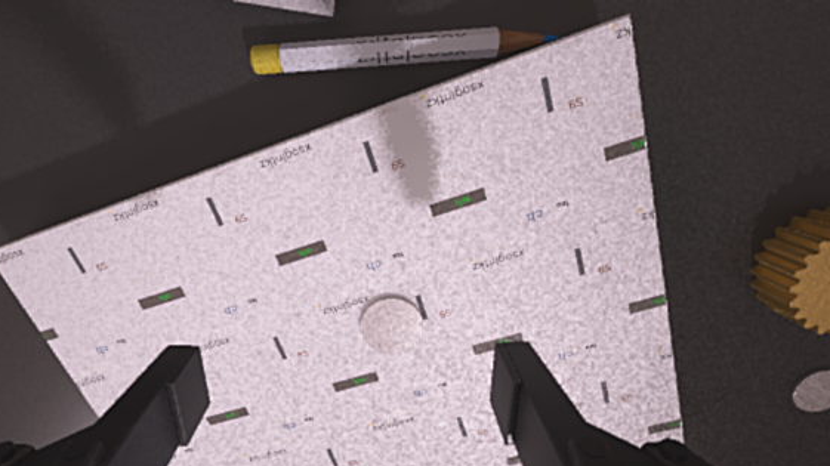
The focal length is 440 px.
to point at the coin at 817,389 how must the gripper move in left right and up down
right: 0.215 metres, down: 0.053 metres
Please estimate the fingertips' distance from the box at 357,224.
approx. 0.060 metres
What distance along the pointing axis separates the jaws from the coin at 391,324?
approx. 0.049 metres
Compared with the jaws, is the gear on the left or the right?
right
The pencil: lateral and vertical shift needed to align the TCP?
right: 0.013 metres, up: 0.090 metres
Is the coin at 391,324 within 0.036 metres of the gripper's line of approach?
yes
